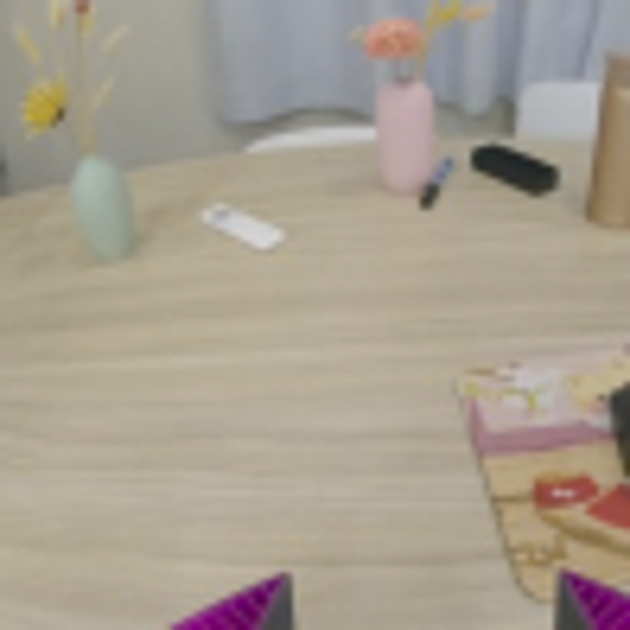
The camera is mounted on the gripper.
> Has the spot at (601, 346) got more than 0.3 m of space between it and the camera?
yes
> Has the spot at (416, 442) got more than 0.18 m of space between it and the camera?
yes
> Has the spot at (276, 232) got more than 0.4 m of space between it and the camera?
yes
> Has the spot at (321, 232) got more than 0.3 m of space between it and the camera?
yes
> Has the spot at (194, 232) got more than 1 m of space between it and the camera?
no
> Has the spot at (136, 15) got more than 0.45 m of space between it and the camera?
yes
